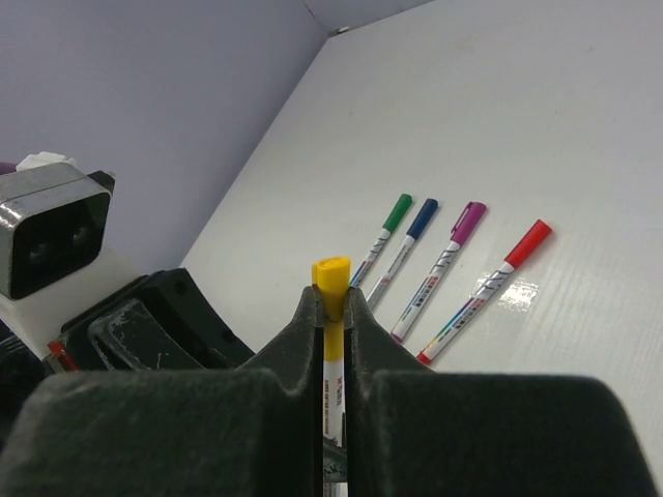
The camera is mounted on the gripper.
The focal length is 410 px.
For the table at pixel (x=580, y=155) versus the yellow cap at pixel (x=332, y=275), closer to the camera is the yellow cap.
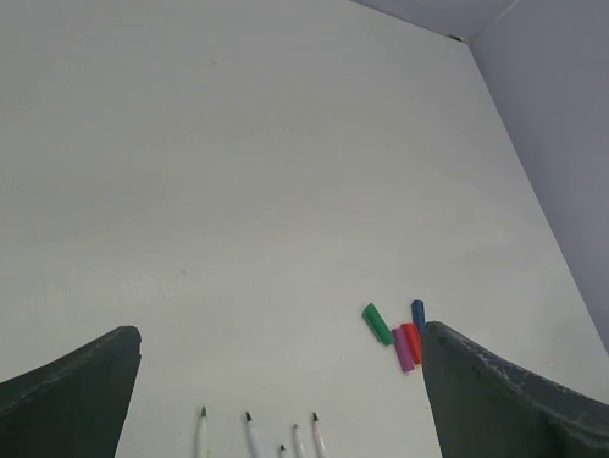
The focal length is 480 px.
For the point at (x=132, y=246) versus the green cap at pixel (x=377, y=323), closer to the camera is the point at (x=132, y=246).
